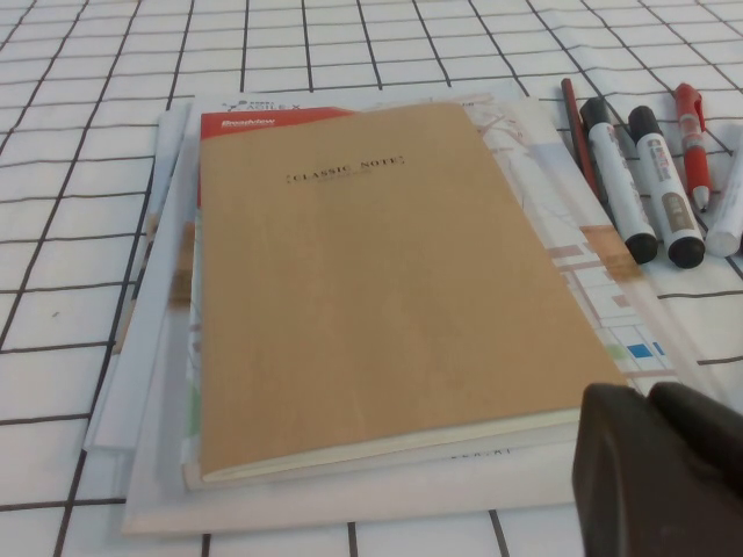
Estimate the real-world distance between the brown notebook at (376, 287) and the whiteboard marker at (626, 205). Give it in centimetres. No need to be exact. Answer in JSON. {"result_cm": 15}
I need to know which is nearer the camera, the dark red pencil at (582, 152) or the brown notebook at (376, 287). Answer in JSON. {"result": "brown notebook"}
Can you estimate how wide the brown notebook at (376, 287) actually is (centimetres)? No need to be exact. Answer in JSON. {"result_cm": 14}
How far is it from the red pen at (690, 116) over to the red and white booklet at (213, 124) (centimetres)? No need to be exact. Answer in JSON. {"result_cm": 28}
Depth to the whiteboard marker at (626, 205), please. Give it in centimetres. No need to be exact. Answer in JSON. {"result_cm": 35}
